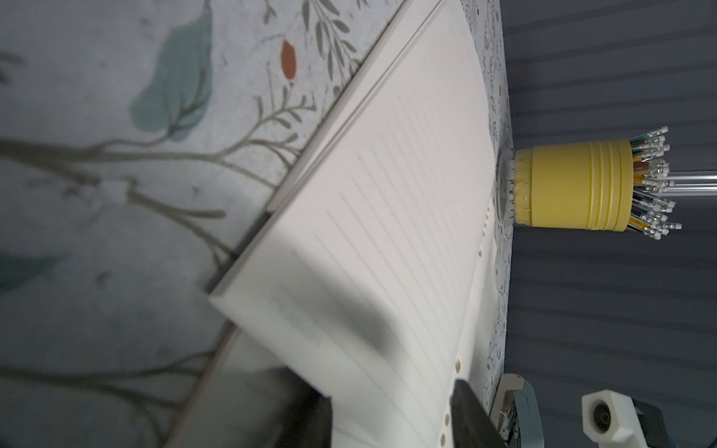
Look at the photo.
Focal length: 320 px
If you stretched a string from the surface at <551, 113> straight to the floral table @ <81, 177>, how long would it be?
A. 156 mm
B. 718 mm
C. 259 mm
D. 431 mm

B

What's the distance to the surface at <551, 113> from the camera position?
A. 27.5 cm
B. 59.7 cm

B

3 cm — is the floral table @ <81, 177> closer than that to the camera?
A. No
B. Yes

A

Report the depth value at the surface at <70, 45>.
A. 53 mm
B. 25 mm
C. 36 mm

A

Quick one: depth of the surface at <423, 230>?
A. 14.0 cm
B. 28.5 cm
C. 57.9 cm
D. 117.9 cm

A

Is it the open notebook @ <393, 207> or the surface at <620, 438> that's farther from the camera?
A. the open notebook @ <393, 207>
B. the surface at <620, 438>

B

